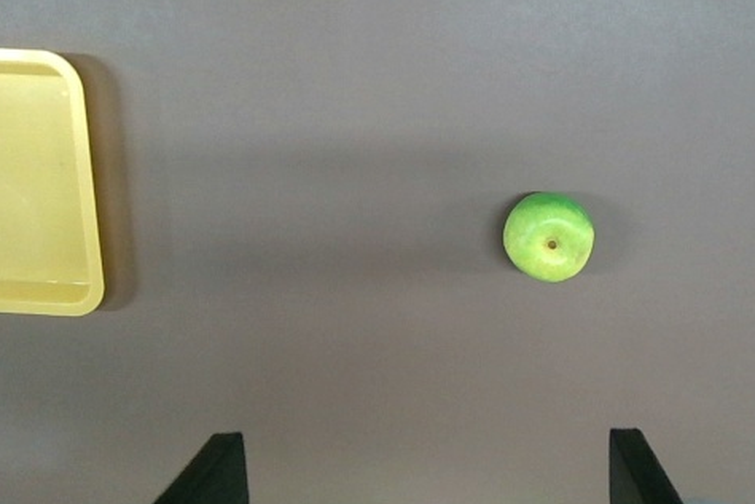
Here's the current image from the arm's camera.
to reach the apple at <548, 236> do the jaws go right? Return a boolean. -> True
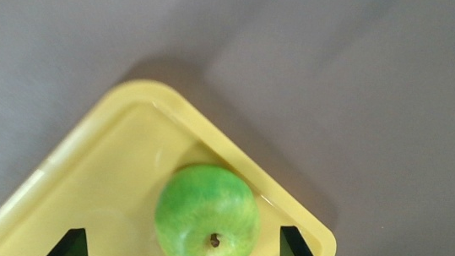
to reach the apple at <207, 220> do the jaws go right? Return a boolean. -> True
